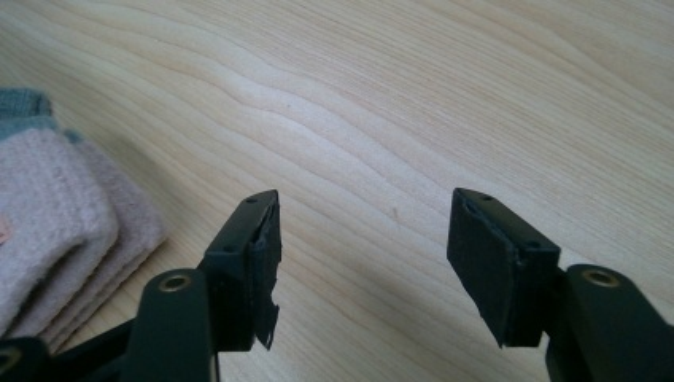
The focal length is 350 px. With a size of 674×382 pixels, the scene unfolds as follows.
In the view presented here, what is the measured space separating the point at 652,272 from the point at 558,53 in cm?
11.4

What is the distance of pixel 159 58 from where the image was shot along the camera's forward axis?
0.193 meters

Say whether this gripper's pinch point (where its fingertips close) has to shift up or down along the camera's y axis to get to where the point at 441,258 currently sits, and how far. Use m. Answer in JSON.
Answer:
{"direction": "down", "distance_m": 0.022}

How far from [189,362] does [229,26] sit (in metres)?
0.196

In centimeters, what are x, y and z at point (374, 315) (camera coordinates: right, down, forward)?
(1.5, 5.0, 13.8)

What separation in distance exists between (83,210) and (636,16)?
281mm

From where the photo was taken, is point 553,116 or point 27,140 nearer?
point 27,140

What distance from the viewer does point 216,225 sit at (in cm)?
15.5

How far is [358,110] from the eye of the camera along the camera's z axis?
0.570 ft

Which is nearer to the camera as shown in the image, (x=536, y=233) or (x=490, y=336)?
(x=536, y=233)

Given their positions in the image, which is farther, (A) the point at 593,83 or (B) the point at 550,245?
(A) the point at 593,83

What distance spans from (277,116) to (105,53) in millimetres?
112

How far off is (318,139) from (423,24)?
0.091 meters

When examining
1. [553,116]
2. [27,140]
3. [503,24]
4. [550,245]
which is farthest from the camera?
[503,24]

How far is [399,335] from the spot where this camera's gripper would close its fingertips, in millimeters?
57

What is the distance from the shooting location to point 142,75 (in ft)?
0.618

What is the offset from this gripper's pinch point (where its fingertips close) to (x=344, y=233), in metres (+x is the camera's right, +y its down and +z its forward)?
(-0.005, 0.012, 0.039)

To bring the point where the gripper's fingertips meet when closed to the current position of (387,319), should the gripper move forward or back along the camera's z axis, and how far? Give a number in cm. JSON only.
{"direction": "forward", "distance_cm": 2.5}

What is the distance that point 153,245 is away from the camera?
0.483 feet

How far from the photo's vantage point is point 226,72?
186 mm

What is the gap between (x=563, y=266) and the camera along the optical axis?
141 mm

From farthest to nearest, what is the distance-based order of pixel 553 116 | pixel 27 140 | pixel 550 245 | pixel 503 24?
pixel 503 24, pixel 553 116, pixel 27 140, pixel 550 245

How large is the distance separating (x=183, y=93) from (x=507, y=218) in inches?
6.65

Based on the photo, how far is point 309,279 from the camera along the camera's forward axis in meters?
0.145

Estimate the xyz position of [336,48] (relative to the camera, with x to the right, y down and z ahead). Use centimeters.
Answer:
(0.0, -7.8, 18.9)

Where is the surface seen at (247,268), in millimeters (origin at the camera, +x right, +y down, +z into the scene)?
(-18, 16, 71)

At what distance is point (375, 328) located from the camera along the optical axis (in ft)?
0.448
